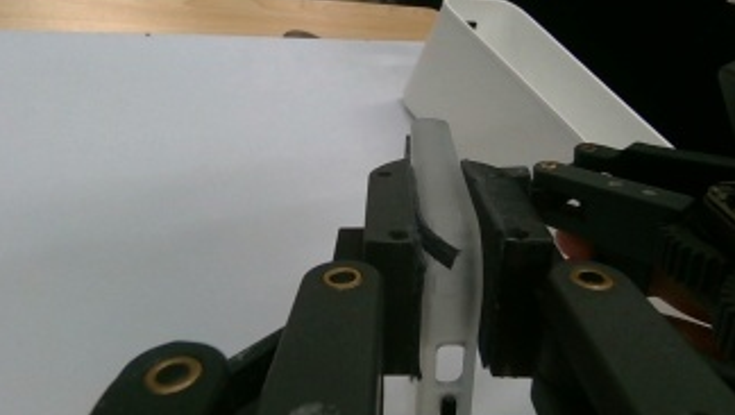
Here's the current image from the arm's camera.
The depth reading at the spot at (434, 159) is 4.8 inches.
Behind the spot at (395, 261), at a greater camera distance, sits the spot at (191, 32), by 13.0 inches.
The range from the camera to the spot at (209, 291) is 9.7 inches.
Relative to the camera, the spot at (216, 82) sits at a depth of 13.7 inches.
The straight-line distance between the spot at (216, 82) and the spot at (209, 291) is 6.6 inches.
